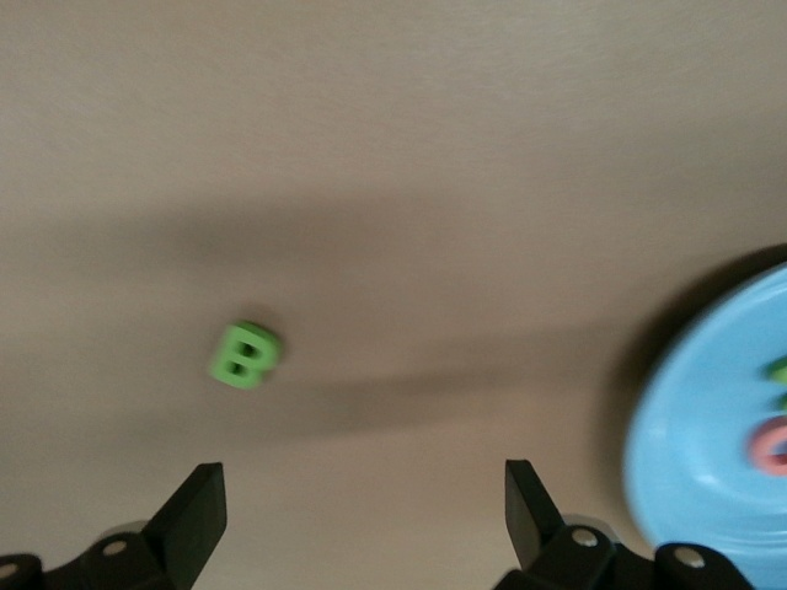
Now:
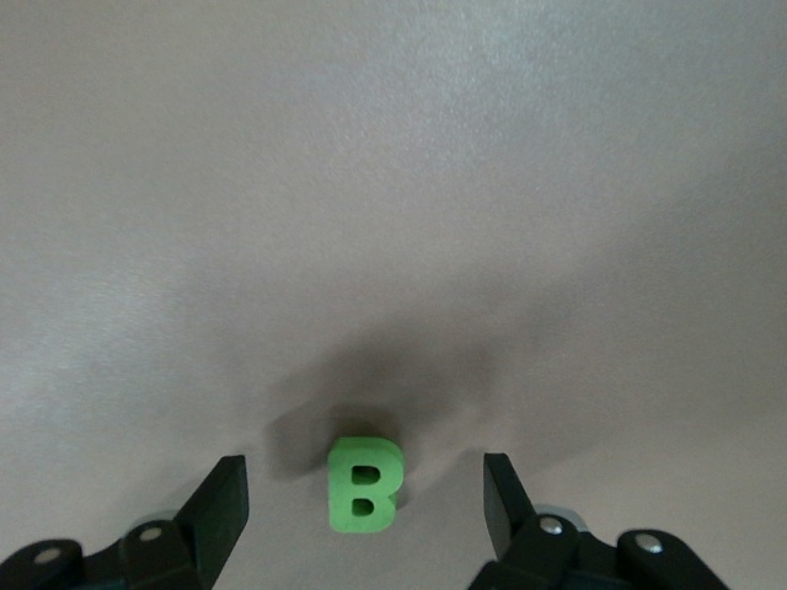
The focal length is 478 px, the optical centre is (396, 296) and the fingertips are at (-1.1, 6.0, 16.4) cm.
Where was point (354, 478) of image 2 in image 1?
[235, 348]
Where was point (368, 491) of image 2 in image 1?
[243, 360]
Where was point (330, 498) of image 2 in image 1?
[214, 353]
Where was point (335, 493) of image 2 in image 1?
[219, 352]
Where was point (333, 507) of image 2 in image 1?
[214, 360]
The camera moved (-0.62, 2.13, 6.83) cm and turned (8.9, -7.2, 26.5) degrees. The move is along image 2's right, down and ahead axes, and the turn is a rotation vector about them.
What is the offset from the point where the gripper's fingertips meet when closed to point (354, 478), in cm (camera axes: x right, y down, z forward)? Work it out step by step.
Same point in image 1: (235, 348)
Lens distortion: small
Corrected for the turn = (235, 348) rotated by (-8.9, 7.2, -26.5) degrees = (350, 474)
Disparity in x = 350 - 354 = -4 px, too small to triangulate
Estimated depth: about 15.9 cm
Right of the camera = (x - centre x) * depth / focal length = (354 - 396) * 15.9 / 478 = -1.4 cm
Down from the camera = (y - centre y) * depth / focal length = (478 - 296) * 15.9 / 478 = 6.1 cm
From the fingertips = (right, down, depth) - fingertips = (-1.4, 6.1, 15.9) - (-1.1, 6.0, 16.4) = (-0.3, 0.1, -0.5) cm
Between the fingers? yes
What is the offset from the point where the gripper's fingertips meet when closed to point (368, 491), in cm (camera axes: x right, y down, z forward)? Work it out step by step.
Same point in image 1: (243, 360)
Lens distortion: small
Corrected for the turn = (243, 360) rotated by (-8.9, 7.2, -26.5) degrees = (362, 482)
Disparity in y = 482 - 491 = -9 px, too small to triangulate
Estimated depth: about 15.8 cm
Right of the camera = (x - centre x) * depth / focal length = (368 - 396) * 15.8 / 478 = -0.9 cm
Down from the camera = (y - centre y) * depth / focal length = (491 - 296) * 15.8 / 478 = 6.4 cm
From the fingertips = (right, down, depth) - fingertips = (-0.9, 6.4, 15.8) - (-1.1, 6.0, 16.4) = (0.2, 0.4, -0.6) cm
Between the fingers? yes
